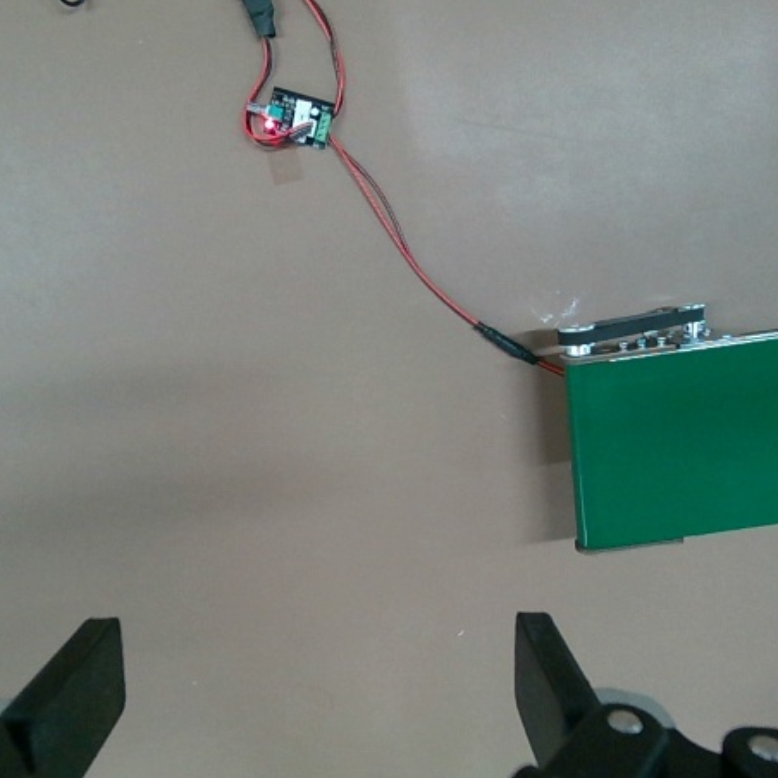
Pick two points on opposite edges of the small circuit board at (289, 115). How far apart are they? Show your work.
Real span ≈ 5.0 cm
Edge pixels: (267, 109), (329, 128)
Span in the image = sqrt((329 - 267)^2 + (128 - 109)^2) = 65 px
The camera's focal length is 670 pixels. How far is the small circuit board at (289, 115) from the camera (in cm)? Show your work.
Depth = focal length * real span / span in the image = 670 * 5.0 / 65 = 51.5 cm
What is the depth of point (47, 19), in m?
0.501
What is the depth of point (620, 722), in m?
0.104
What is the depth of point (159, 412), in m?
0.563
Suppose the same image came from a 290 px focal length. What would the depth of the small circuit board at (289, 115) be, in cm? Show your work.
Depth = focal length * real span / span in the image = 290 * 5.0 / 65 = 22.3 cm
